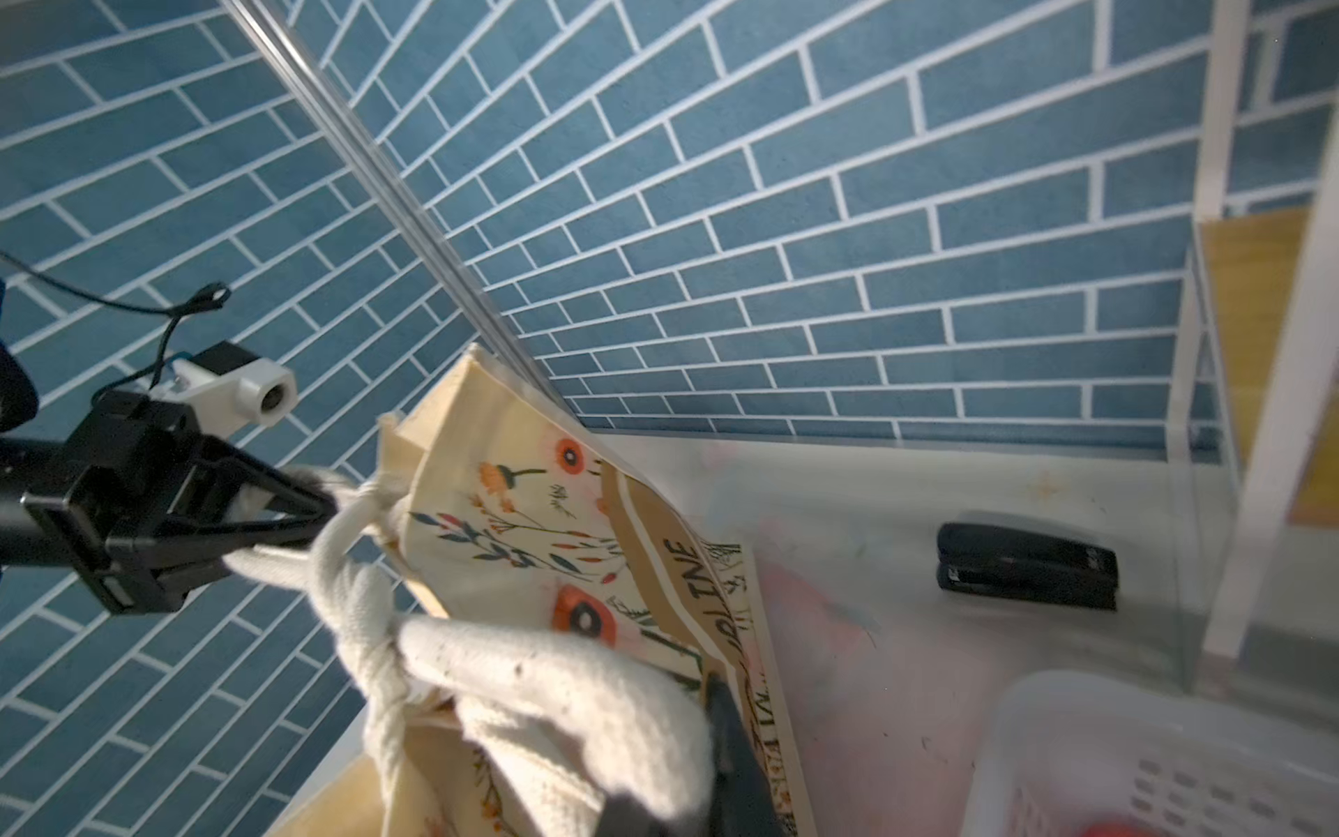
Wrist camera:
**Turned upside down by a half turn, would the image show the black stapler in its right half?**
no

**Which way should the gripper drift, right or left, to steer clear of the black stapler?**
left

